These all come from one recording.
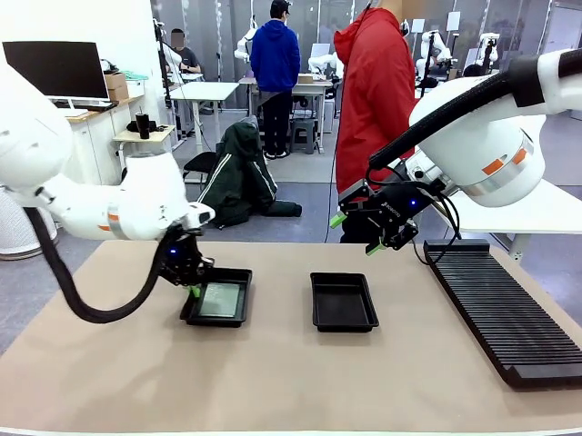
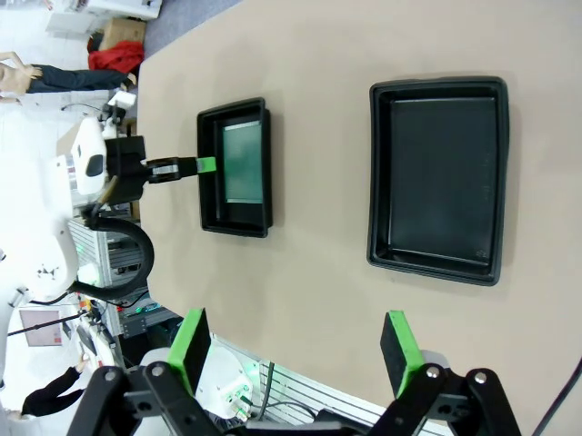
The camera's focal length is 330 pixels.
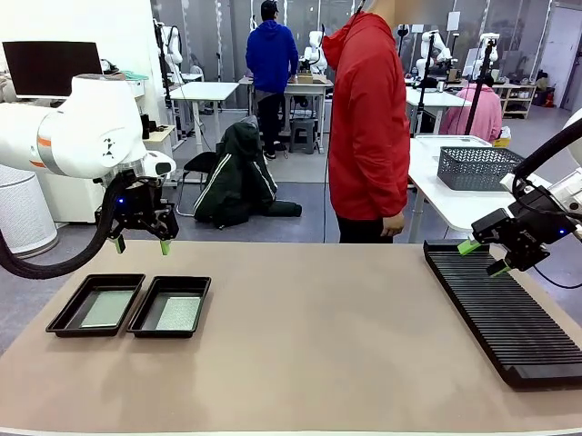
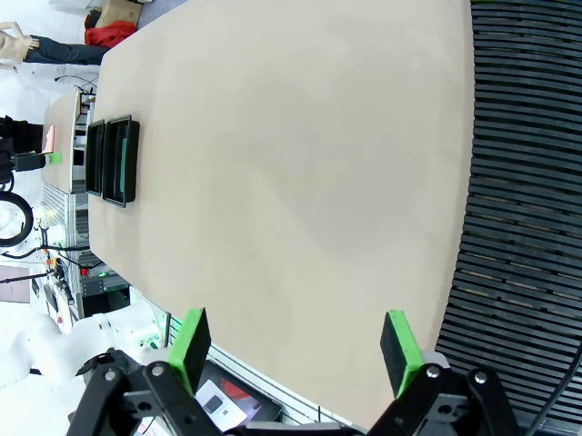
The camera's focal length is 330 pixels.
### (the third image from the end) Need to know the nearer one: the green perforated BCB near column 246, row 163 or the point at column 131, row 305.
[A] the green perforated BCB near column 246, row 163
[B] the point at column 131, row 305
[A] the green perforated BCB near column 246, row 163

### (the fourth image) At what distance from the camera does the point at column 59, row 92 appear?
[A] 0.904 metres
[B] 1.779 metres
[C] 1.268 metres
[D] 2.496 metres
[D] 2.496 metres

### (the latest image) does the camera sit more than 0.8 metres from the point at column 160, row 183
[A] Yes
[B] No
[B] No

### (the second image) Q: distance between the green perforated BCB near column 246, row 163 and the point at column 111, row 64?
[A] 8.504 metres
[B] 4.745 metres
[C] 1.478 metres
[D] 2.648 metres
[D] 2.648 metres

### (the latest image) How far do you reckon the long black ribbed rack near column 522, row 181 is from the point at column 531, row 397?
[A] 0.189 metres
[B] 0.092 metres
[A] 0.189 metres

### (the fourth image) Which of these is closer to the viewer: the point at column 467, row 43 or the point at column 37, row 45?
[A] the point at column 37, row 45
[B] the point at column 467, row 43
[B] the point at column 467, row 43

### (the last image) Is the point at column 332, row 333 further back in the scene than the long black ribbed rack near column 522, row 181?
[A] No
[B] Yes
[B] Yes

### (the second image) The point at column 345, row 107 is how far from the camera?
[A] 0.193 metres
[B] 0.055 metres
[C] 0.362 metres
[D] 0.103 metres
[C] 0.362 metres

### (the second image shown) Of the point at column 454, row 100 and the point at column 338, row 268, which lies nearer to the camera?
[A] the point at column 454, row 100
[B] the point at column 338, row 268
[A] the point at column 454, row 100

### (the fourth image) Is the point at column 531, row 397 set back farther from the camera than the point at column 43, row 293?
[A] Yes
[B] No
[B] No

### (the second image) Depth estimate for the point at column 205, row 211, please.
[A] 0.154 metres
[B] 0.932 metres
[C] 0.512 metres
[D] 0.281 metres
[C] 0.512 metres

